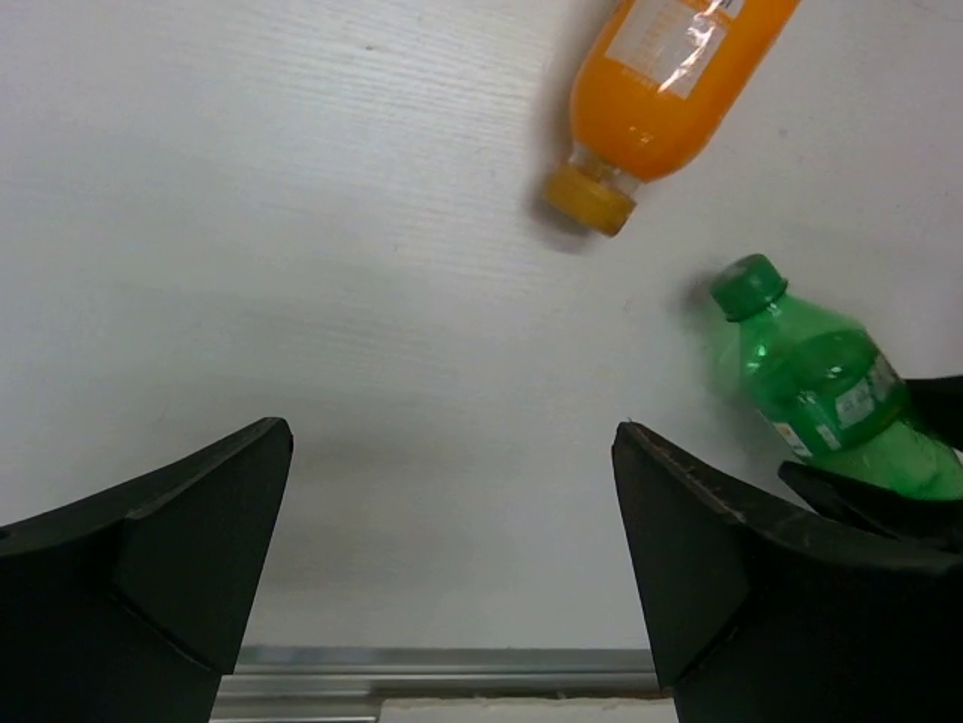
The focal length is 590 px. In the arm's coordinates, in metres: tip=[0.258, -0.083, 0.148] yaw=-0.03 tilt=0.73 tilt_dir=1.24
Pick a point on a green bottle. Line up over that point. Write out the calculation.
Green bottle: at (814, 372)
Going straight down, the gripper lands at: (387, 349)
Gap right in the picture ~ 0.191 m
Gap up in the picture ~ -0.011 m
Picture right, in the arm's axes = (cos(yaw), sin(yaw)) = (cos(-0.03), sin(-0.03)) = (1.000, -0.030)
Picture up, in the arm's axes = (-sin(yaw), cos(yaw)) = (0.030, 1.000)
Move = gap right * picture right + gap up * picture up = 0.191 * (1.000, -0.030) + (-0.011) * (0.030, 1.000) = (0.191, -0.017) m
Target = tip + move = (0.258, -0.083) + (0.191, -0.017) = (0.449, -0.100) m
Length of the move = sqrt(0.191**2 + (-0.017)**2) = 0.192 m
Lined up already (within 0.02 m)? 0.192 >= 0.02, so no
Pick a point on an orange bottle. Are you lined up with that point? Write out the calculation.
Orange bottle: at (670, 64)
Going straight down, the gripper lands at: (387, 349)
Gap right in the picture ~ 0.103 m
Gap up in the picture ~ 0.114 m
Picture right, in the arm's axes = (cos(yaw), sin(yaw)) = (cos(-0.03), sin(-0.03)) = (1.000, -0.030)
Picture up, in the arm's axes = (-sin(yaw), cos(yaw)) = (0.030, 1.000)
Move = gap right * picture right + gap up * picture up = 0.103 * (1.000, -0.030) + 0.114 * (0.030, 1.000) = (0.106, 0.111) m
Target = tip + move = (0.258, -0.083) + (0.106, 0.111) = (0.364, 0.028) m
Length of the move = sqrt(0.106**2 + 0.111**2) = 0.153 m
Lined up (within 0.02 m)? 0.153 >= 0.02, so no
